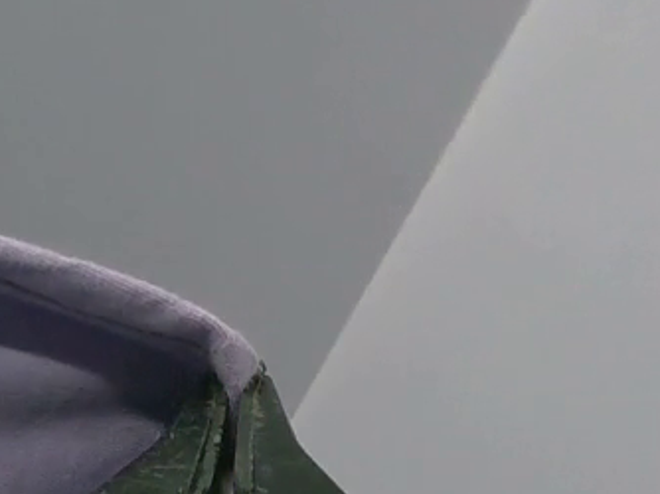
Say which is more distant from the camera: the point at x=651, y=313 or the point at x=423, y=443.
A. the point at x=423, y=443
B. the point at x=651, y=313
A. the point at x=423, y=443
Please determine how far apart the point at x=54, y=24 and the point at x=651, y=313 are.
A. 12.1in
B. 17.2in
B. 17.2in
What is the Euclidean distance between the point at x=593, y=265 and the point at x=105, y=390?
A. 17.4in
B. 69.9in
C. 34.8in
A. 17.4in
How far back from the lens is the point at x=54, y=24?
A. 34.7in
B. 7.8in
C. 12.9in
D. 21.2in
D. 21.2in
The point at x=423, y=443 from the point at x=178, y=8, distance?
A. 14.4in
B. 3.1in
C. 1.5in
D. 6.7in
A. 14.4in
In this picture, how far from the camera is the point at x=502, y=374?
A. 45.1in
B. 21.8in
B. 21.8in
